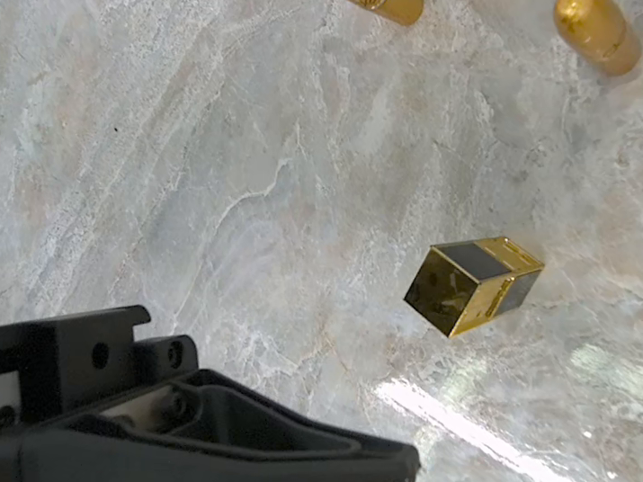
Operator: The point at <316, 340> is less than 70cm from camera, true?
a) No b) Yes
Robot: b
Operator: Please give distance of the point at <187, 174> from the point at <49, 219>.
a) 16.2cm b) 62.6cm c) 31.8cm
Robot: a
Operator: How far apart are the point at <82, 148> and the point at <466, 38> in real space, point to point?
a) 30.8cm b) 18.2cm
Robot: a
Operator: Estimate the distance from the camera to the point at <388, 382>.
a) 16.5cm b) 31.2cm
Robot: b
